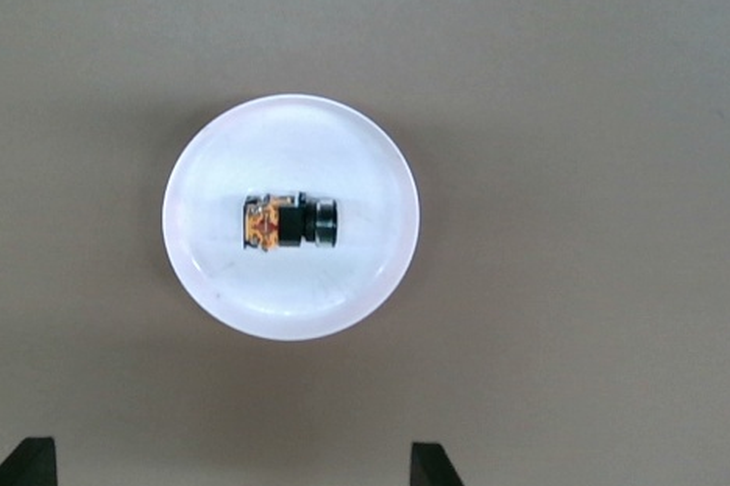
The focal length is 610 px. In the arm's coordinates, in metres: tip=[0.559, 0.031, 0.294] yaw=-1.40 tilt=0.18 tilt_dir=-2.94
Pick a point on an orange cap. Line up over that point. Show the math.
Orange cap: at (287, 223)
Going straight down, the gripper lands at: (256, 209)
Offset right in the picture ≈ 0.022 m
Offset up in the picture ≈ -0.010 m
Picture right, in the arm's axes = (cos(yaw), sin(yaw)) = (cos(-1.40), sin(-1.40)) = (0.170, -0.985)
Picture up, in the arm's axes = (-sin(yaw), cos(yaw)) = (0.985, 0.170)
Move = offset right × picture right + offset up × picture up = 0.022 × (0.170, -0.985) + (-0.010) × (0.985, 0.170) = (-0.006, -0.023) m
Target = tip + move = (0.559, 0.031) + (-0.006, -0.023) = (0.553, 0.008) m
Length of the move = √((-0.006)² + (-0.023)²) = 0.024 m
Lined up to begin with (within 0.02 m)? 0.024 ≥ 0.02, so no
